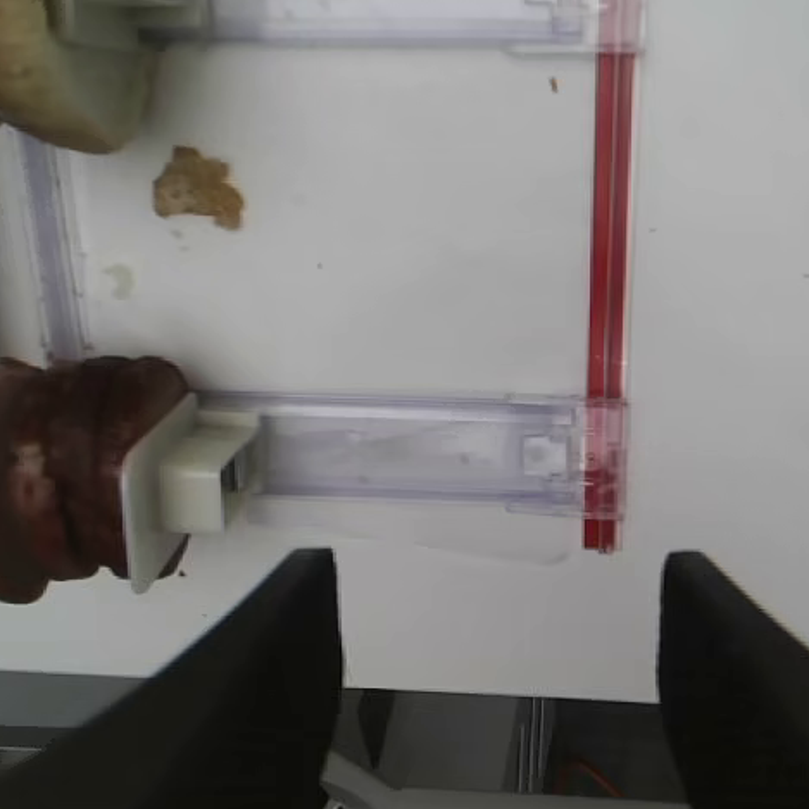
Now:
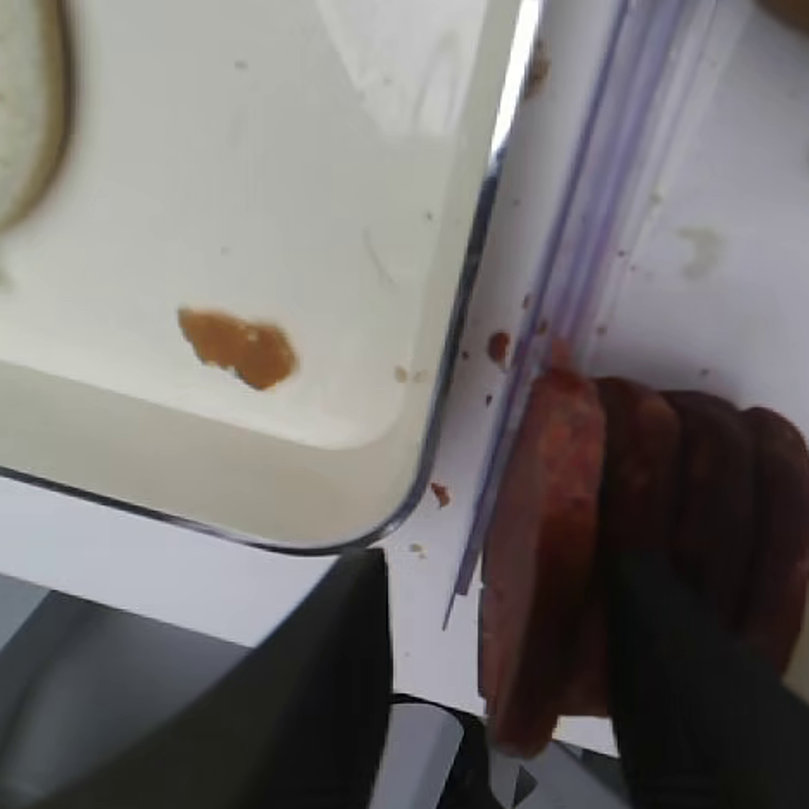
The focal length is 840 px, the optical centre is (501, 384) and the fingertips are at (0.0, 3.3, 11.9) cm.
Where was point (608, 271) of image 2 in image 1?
[75, 308]
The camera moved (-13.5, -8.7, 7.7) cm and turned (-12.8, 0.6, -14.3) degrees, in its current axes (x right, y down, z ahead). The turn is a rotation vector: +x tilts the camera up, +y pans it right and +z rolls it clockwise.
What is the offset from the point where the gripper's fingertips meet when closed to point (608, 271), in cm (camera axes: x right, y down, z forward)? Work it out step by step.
Same point in image 1: (75, 308)
Lens distortion: small
Without the rotation = (75, 308) rotated by (12.8, -0.6, 14.3) degrees = (96, -1)
Parallax in x = 96 - 608 = -512 px
Pixels from centre = 96 - 501 = -405 px
Depth = (focal length × move right - pixels from centre × move ahead) / parallax = (840 × (-13.5) - (-405) × 7.7) / (-512) = (-11340 - (-3118.5)) / (-512) = -8221.5 / (-512) = 16.1 cm
Right of the camera = (x - centre x) × depth / focal length = (608 - 501) × 16.1 / 840 = 2.1 cm
Down from the camera = (y - centre y) × depth / focal length = (271 - 384) × 16.1 / 840 = -2.2 cm
From the fingertips = (right, down, depth) - fingertips = (2.1, -2.2, 16.1) - (0.0, 3.3, 11.9) = (2.1, -5.5, 4.2) cm
Between the fingers? no
